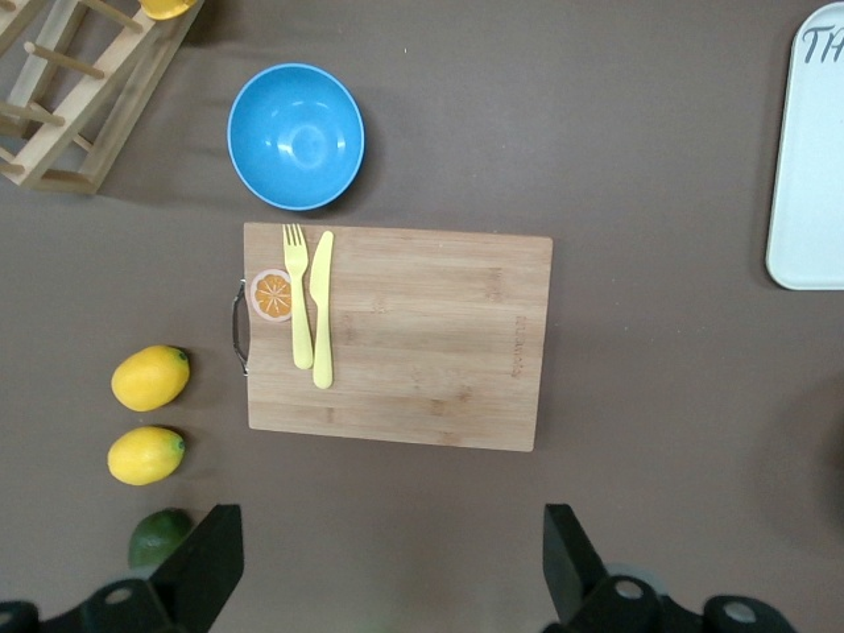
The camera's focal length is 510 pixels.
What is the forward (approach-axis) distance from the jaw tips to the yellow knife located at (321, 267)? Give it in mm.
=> roughly 392 mm
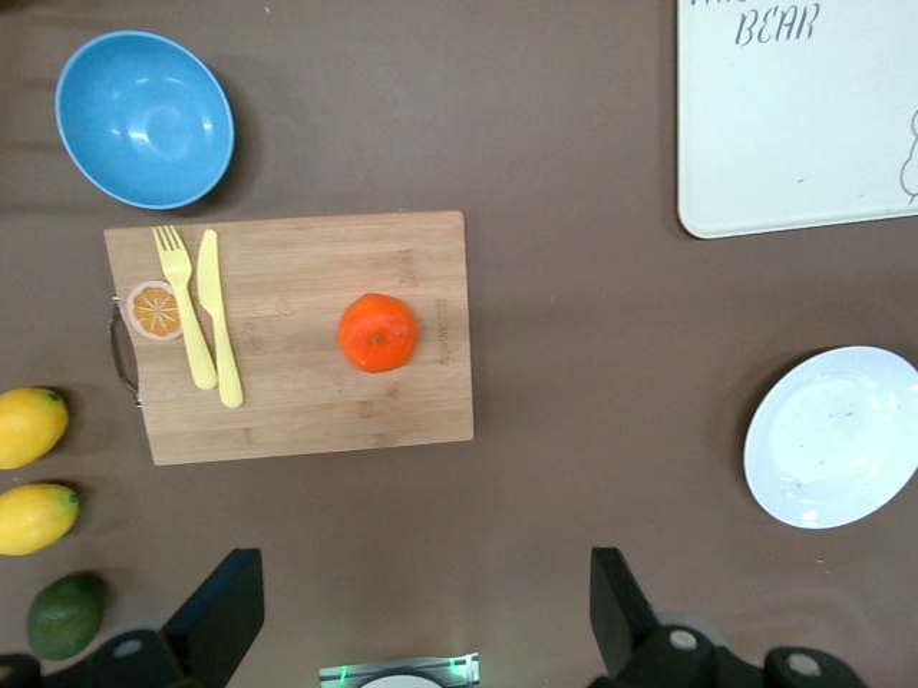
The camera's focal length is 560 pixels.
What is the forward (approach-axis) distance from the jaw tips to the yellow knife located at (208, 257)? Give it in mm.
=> roughly 361 mm
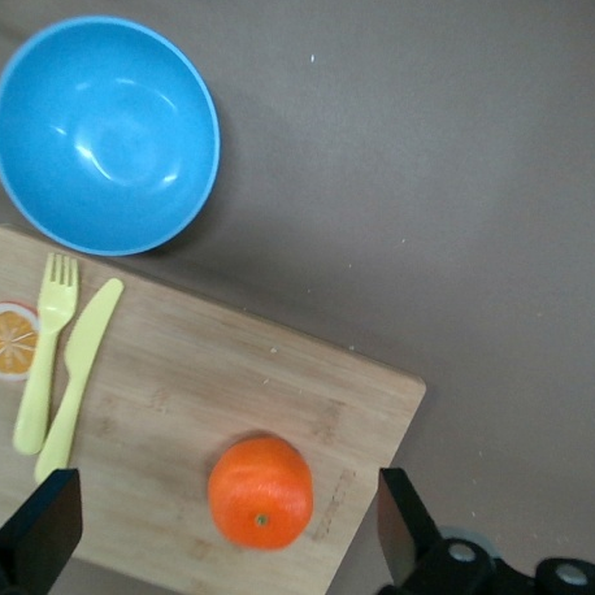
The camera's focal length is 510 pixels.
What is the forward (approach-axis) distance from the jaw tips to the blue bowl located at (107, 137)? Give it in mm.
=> roughly 178 mm
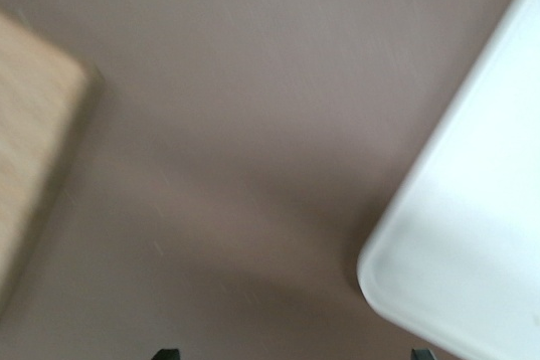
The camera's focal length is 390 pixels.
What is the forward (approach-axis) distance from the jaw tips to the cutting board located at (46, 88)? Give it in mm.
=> roughly 101 mm
